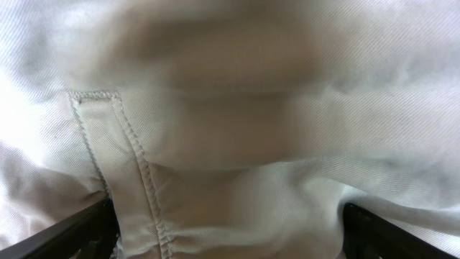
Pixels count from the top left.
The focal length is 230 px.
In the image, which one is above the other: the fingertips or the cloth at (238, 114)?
the cloth at (238, 114)
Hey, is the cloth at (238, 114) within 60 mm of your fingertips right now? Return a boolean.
true
